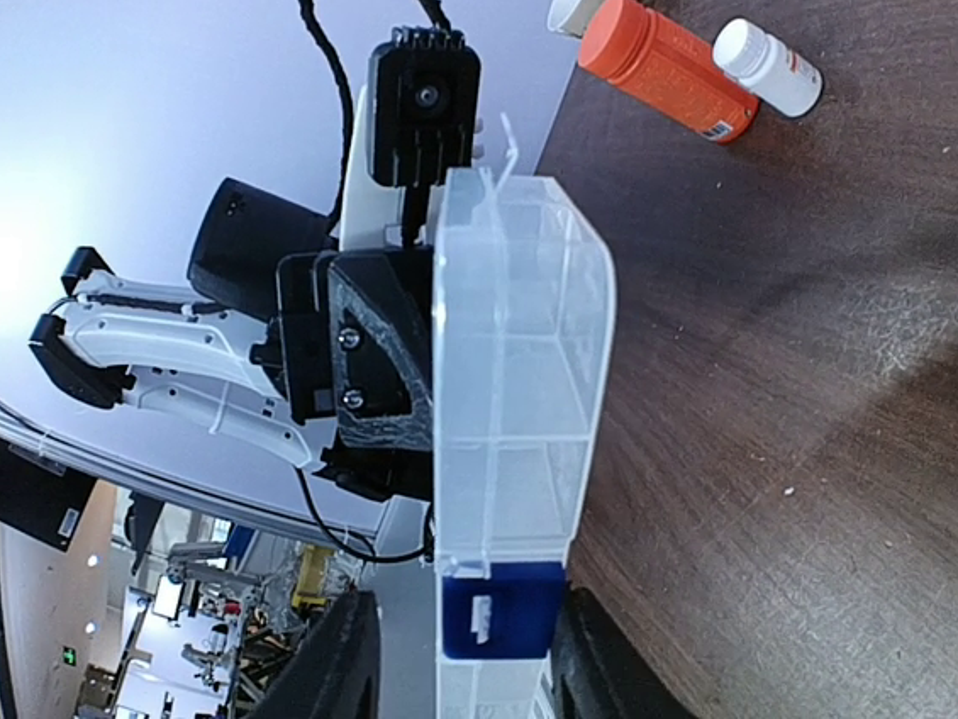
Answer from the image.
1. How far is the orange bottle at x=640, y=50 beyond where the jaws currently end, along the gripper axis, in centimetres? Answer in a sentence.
The axial distance from the jaws to the orange bottle at x=640, y=50 is 25.5cm.
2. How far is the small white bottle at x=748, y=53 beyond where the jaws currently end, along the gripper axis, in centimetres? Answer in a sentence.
The axial distance from the jaws to the small white bottle at x=748, y=53 is 21.4cm.
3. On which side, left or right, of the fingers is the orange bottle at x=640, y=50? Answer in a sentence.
To bring the tool in line with the orange bottle at x=640, y=50, nudge it right.
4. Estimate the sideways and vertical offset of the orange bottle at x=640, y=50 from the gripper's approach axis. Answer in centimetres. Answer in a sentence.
The sideways and vertical offset from the gripper's axis to the orange bottle at x=640, y=50 is 10.0cm right and 10.3cm up.
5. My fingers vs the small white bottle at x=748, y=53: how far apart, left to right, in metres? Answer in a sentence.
Seen from the wrist camera, the small white bottle at x=748, y=53 is offset from the fingertips by 0.146m right.
